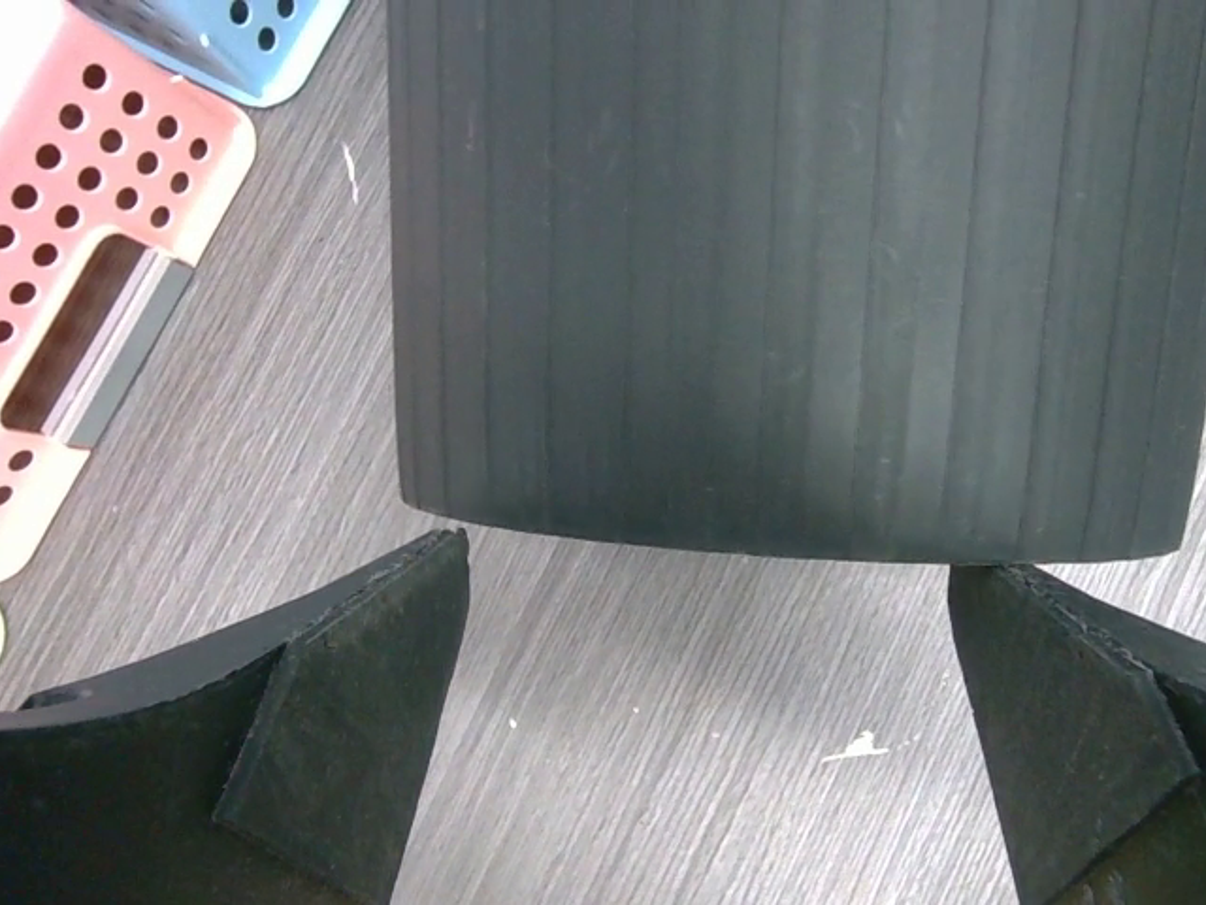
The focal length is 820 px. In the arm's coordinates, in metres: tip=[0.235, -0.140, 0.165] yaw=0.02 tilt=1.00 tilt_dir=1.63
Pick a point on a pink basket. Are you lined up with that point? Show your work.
Pink basket: at (83, 151)
Where the gripper would land if it went straight down: (705, 555)
Offset right in the picture ≈ -0.211 m
Offset up in the picture ≈ 0.132 m
Picture right, in the arm's axes = (cos(yaw), sin(yaw)) = (cos(0.02), sin(0.02)) = (1.000, 0.020)
Picture up, in the arm's axes = (-sin(yaw), cos(yaw)) = (-0.020, 1.000)
Move = offset right * picture right + offset up * picture up = -0.211 * (1.000, 0.020) + 0.132 * (-0.020, 1.000) = (-0.214, 0.128) m
Goal = tip + move = (0.235, -0.140) + (-0.214, 0.128) = (0.021, -0.012) m
Distance to move = sqrt((-0.214)^2 + 0.128^2) = 0.249 m
Lined up (within 0.02 m)? 0.249 >= 0.02, so no
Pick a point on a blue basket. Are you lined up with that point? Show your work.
Blue basket: at (245, 46)
Where the gripper would land if it went straight down: (705, 555)
Offset right in the picture ≈ -0.179 m
Offset up in the picture ≈ 0.188 m
Picture right, in the arm's axes = (cos(yaw), sin(yaw)) = (cos(0.02), sin(0.02)) = (1.000, 0.020)
Picture up, in the arm's axes = (-sin(yaw), cos(yaw)) = (-0.020, 1.000)
Move = offset right * picture right + offset up * picture up = -0.179 * (1.000, 0.020) + 0.188 * (-0.020, 1.000) = (-0.183, 0.184) m
Goal = tip + move = (0.235, -0.140) + (-0.183, 0.184) = (0.052, 0.044) m
Distance to move = sqrt((-0.183)^2 + 0.184^2) = 0.260 m
Lined up (within 0.02 m)? 0.260 >= 0.02, so no
